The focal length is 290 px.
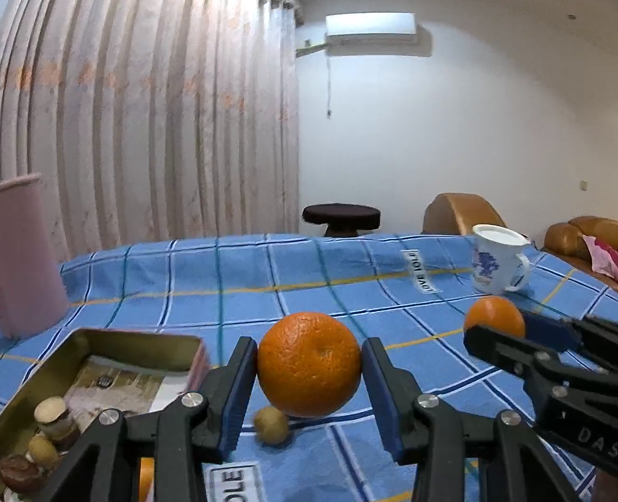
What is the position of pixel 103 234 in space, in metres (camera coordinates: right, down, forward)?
(-0.826, -0.082, 0.956)

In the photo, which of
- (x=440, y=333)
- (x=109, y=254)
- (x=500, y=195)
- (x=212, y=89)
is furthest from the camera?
(x=500, y=195)

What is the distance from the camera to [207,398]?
0.245 ft

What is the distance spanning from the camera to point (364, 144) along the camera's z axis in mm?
2492

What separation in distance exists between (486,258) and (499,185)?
7.812ft

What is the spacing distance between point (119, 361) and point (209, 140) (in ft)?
4.83

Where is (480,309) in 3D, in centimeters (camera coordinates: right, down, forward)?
(9.6, 3.1, 13.9)

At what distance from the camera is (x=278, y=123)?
2.22 m

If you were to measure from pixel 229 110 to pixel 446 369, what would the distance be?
1810 millimetres

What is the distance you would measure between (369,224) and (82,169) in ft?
6.15

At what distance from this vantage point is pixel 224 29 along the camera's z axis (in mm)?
1364

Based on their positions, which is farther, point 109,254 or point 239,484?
point 109,254

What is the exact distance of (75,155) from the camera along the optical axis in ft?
2.47

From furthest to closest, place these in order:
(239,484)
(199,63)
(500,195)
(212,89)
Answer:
1. (500,195)
2. (212,89)
3. (199,63)
4. (239,484)

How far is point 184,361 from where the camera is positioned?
230 millimetres

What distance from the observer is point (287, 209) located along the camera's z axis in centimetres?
250.6

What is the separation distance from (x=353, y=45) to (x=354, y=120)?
0.79 m

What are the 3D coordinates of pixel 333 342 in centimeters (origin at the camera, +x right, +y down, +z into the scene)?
(1.0, 3.7, 11.2)

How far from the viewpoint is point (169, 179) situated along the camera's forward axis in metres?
1.29

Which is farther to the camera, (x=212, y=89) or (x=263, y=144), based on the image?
(x=263, y=144)

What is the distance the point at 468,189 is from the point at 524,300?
7.545 feet

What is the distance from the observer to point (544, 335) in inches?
4.93

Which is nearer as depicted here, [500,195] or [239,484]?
[239,484]
